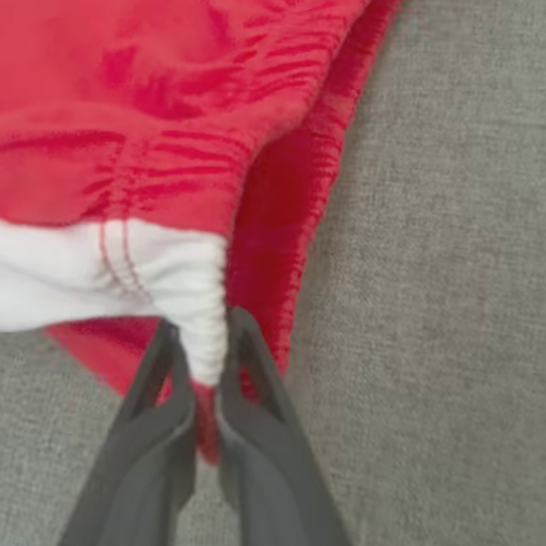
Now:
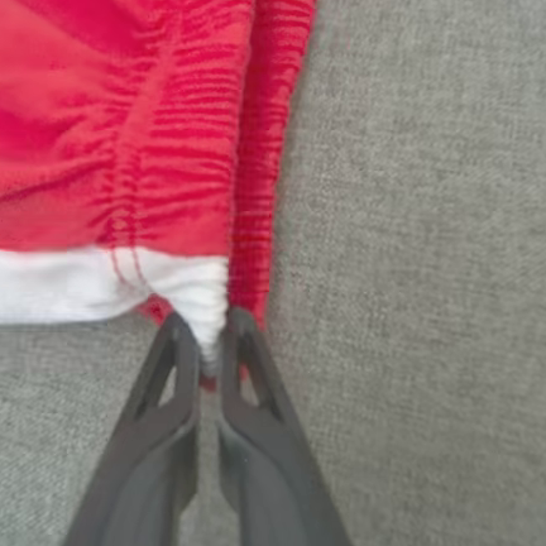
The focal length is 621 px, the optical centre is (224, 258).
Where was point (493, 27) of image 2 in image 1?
[513, 233]
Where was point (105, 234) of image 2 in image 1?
moved
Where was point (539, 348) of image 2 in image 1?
out of view
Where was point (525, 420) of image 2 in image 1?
out of view
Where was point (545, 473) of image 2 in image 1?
out of view
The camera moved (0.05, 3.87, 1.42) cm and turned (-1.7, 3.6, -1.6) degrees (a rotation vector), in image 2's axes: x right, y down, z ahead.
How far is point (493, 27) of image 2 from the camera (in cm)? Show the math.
In image 1: (513, 233)
Lens distortion: small
With the camera's turn undone = (513, 233) rotated by (1.7, -3.6, 1.6) degrees = (468, 223)
Parallax in y = 223 − 27 = 196 px
Pixels from centre = 223 − 258 = -35 px
Depth = (focal length × move down − pixels from centre × move ahead) / parallax = (621 × 3.87 − (-35) × 1.42) / 196 = (2403.27 − (-49.7)) / 196 = 2452.97 / 196 = 12.5 cm
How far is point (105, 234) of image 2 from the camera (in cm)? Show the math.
In image 1: it moved, so can't triangulate
Depth ≈ 11.5 cm
